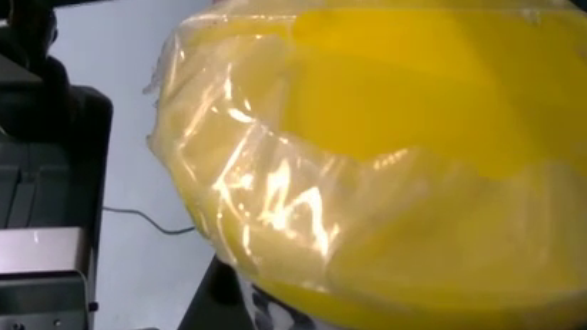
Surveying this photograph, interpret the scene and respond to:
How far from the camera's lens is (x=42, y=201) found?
20.26 inches

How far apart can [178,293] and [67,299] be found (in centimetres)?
77.7

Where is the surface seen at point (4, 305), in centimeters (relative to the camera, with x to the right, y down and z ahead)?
(-27.8, 13.6, 45.5)

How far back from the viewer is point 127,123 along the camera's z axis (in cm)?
153.5

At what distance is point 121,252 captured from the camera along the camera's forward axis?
129.8 cm

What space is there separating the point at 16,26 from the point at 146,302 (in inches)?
35.77

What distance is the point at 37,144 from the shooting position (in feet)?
1.819

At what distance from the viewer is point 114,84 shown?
163.7cm

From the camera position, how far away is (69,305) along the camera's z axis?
46.8 cm

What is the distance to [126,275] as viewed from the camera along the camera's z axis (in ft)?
4.133

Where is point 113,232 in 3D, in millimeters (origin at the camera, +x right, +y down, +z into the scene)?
(-512, 193, 1340)

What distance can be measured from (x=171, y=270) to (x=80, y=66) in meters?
0.889

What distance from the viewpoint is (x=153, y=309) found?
1197mm

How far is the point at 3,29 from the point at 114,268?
95.0cm

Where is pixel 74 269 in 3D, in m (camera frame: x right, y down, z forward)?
(-0.218, 0.105, 0.471)

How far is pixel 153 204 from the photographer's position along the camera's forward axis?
136.1 cm
